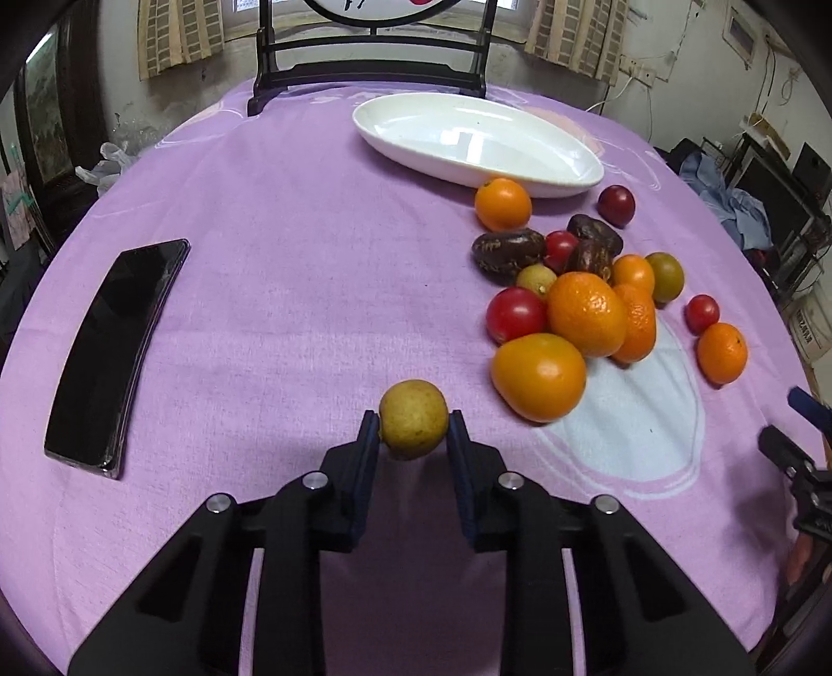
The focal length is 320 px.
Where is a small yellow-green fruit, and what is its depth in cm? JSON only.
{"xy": [414, 419], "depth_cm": 10.9}
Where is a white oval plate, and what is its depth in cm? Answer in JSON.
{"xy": [479, 141], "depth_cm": 29.4}
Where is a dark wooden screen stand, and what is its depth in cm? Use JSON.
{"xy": [369, 73], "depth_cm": 36.7}
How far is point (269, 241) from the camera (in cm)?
18.0
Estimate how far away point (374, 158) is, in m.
0.25
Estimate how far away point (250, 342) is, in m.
0.14
